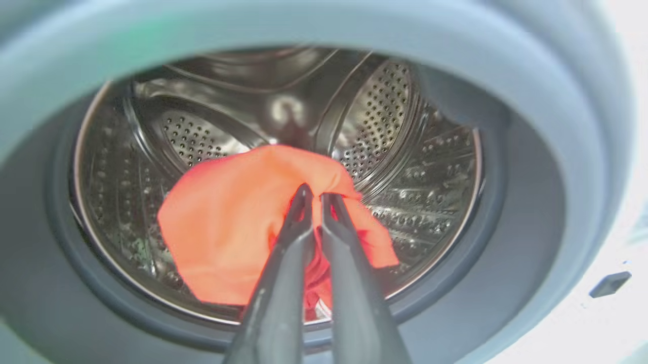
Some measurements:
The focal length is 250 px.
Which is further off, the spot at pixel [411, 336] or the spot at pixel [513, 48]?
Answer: spot at pixel [411, 336]
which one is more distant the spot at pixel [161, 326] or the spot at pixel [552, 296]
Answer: spot at pixel [161, 326]
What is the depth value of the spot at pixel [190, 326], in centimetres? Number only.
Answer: 24.2
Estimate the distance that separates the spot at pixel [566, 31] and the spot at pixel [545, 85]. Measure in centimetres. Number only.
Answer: 1.7
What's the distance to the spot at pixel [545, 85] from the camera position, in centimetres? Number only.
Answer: 7.9
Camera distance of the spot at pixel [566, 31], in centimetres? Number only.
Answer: 7.3
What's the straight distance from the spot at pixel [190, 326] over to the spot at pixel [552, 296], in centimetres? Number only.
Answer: 30.0
